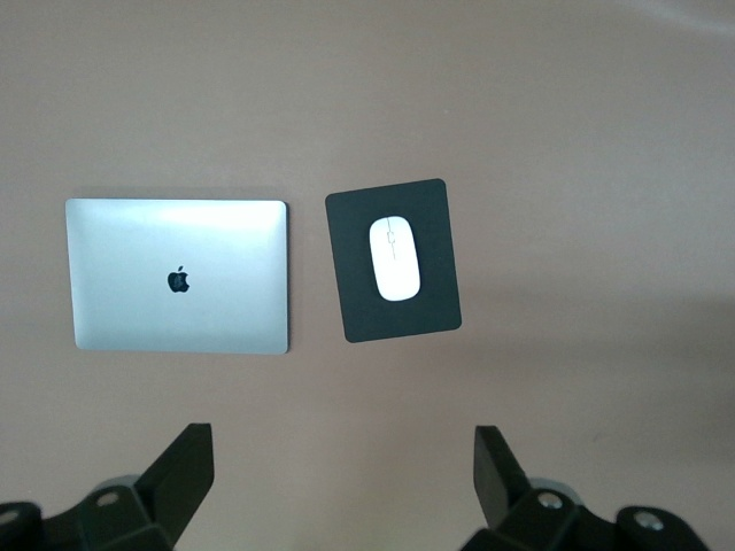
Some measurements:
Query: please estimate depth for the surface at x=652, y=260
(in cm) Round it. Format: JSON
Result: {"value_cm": 61}
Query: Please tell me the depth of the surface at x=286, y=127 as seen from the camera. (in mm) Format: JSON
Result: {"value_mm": 594}
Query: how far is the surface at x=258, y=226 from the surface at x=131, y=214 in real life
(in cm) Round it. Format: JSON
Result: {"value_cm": 18}
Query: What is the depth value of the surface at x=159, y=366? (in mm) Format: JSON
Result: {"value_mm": 637}
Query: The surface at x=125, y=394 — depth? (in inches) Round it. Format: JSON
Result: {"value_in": 25}
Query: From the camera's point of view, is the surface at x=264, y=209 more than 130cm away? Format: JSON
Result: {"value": false}
